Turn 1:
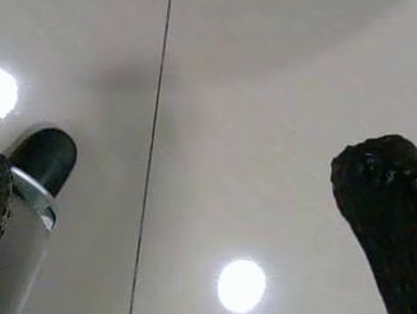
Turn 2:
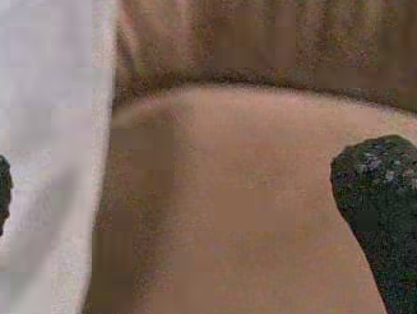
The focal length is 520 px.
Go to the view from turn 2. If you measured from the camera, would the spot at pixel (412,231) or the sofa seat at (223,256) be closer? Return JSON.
{"estimate": "spot at pixel (412,231)"}
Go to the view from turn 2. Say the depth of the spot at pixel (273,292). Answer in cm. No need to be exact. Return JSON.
{"estimate_cm": 43}
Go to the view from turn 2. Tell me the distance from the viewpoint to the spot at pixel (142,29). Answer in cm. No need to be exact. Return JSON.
{"estimate_cm": 56}
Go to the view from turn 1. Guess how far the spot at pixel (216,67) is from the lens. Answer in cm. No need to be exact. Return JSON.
{"estimate_cm": 62}
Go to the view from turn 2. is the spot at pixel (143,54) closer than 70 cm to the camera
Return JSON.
{"estimate": true}
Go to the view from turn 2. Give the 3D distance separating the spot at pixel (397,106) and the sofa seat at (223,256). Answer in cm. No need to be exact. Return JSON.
{"estimate_cm": 33}
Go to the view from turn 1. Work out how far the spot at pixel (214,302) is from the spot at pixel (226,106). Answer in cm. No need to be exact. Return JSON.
{"estimate_cm": 25}
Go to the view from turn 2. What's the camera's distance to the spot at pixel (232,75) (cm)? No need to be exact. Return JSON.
{"estimate_cm": 65}
